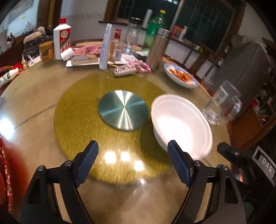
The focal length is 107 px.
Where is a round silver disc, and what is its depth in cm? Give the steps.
Position in the image: (123, 109)
Edge pixels: (99, 100), (147, 119)
Apparent size = √((147 - 99)² + (119 - 100)²) = 52 px
Physical size ≈ 12.0 cm
Distance from the camera = focal length · physical size / apparent size = 107 · 12.0 / 52 = 24.7 cm
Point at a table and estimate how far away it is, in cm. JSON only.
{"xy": [86, 73], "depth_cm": 32.6}
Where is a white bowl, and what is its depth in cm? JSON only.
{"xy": [181, 124], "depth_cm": 24.3}
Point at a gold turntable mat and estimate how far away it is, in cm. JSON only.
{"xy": [82, 121], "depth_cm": 20.4}
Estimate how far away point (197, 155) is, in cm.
14.6
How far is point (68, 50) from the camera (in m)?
0.302
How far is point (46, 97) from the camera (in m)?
0.234
